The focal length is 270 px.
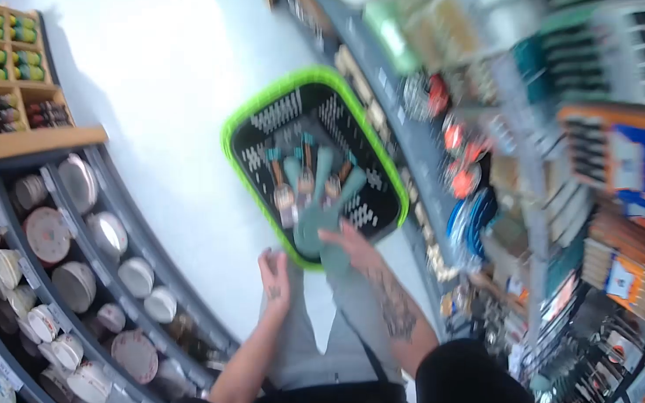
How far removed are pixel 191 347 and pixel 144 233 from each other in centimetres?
58.2

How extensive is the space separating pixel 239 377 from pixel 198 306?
877 mm

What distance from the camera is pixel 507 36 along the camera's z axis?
11.55 inches

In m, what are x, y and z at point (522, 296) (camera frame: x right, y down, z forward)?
(0.590, 0.278, 0.592)

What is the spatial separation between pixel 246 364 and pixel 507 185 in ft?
2.578

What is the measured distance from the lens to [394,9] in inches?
23.31

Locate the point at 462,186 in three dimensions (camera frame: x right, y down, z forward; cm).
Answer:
(41.0, -3.9, 71.3)

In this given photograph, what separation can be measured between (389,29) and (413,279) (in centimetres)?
113.4

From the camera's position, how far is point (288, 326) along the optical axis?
57.8 cm

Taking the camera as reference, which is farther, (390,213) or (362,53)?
(390,213)

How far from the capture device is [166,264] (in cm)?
106.6

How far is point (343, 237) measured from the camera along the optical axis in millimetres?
588

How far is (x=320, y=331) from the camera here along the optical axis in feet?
3.680

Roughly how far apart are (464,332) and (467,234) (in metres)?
0.872

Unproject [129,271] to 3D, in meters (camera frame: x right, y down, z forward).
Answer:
(-0.783, 0.298, 0.881)

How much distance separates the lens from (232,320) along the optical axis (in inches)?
48.51

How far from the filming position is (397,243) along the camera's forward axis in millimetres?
1221

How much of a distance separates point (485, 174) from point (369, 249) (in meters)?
0.443

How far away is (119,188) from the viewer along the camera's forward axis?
0.945 m
